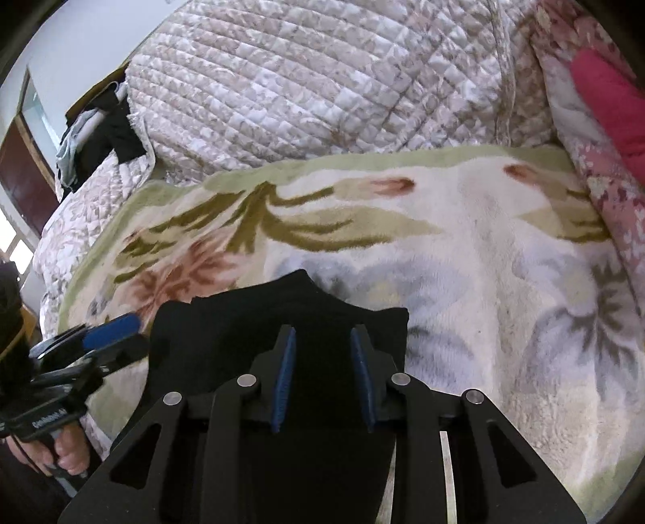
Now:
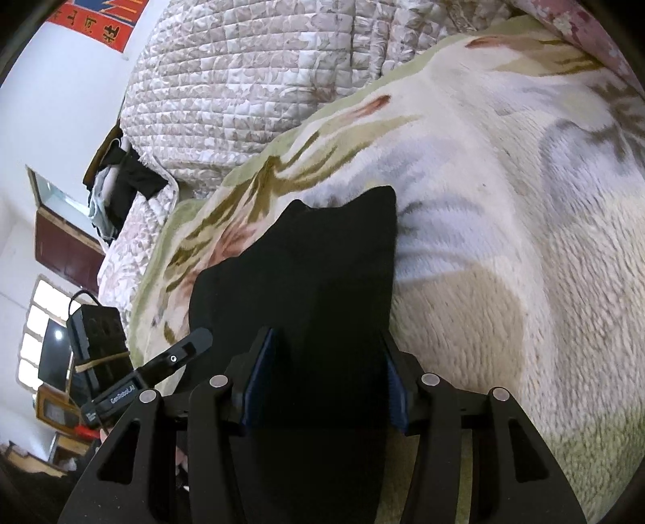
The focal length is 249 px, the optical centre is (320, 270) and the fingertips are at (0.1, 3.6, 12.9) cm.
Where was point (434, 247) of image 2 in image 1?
[431, 379]
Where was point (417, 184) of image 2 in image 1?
[426, 310]
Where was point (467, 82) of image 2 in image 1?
[496, 219]
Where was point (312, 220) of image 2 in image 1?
[326, 306]
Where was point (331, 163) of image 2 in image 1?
[342, 236]
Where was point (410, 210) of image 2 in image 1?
[416, 334]
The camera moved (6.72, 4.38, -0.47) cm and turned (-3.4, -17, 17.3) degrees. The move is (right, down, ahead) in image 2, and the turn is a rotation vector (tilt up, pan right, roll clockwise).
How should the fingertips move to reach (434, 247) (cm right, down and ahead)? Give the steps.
Match in image 1: (431, 379)
Lens distortion: too large to triangulate
Depth: about 11.7 cm
Right of the camera: about 5.8 cm
Down from the camera: about -1.2 cm
From the fingertips = (right, down, depth) - fingertips = (5.8, -1.2, 11.7) - (0.1, 3.6, 12.9) = (5.7, -4.8, -1.2) cm
Between the fingers? no
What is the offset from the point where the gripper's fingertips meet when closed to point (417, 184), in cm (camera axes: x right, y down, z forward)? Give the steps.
Match in image 1: (426, 310)
Lens distortion: significant, but it mostly cancels in the depth
Corrected for the turn = (426, 310) rotated by (3.4, 17, -17.3) degrees = (534, 249)
Shift in x = 534 - 417 = 117 px
Pixels from centre = 534 - 320 = 214 px
Depth = (focal length * move right - pixels from centre * move ahead) / shift = (249 * 6.72 - 214 * (-0.47)) / 117 = (1673.28 - (-100.58)) / 117 = 1773.86 / 117 = 15.2 cm
Right of the camera: about 6.5 cm
Down from the camera: about -5.8 cm
From the fingertips = (right, down, depth) - fingertips = (6.5, -5.8, 15.2) - (0.1, 3.6, 12.9) = (6.4, -9.4, 2.3) cm
Between the fingers? no
